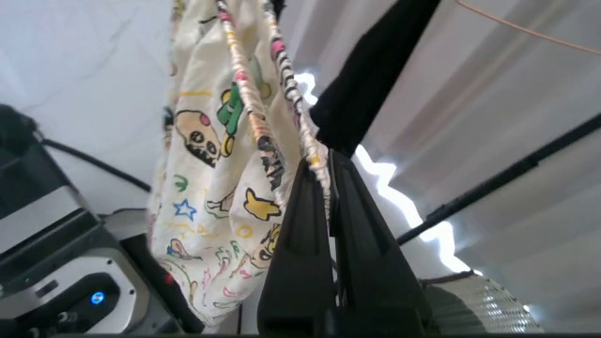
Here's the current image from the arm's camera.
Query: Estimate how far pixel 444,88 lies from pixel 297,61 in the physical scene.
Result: 74.9 centimeters
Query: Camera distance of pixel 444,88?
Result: 102.1 centimeters
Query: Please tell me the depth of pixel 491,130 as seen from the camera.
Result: 97.5 centimeters
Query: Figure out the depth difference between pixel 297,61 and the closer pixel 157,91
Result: 27.4 centimeters
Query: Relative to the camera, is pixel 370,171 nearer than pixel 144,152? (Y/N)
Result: N
